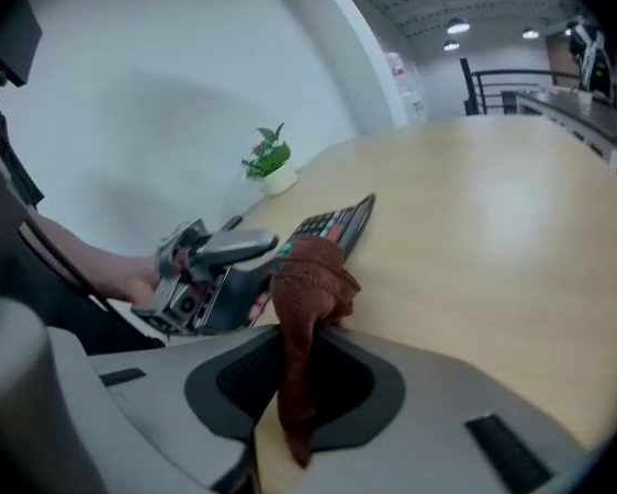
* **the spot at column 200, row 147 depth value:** 0.46 m
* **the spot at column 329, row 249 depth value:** 0.10 m
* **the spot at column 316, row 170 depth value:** 0.58 m
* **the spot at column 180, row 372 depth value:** 0.04 m
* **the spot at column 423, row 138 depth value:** 0.37 m
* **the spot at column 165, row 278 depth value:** 0.14 m
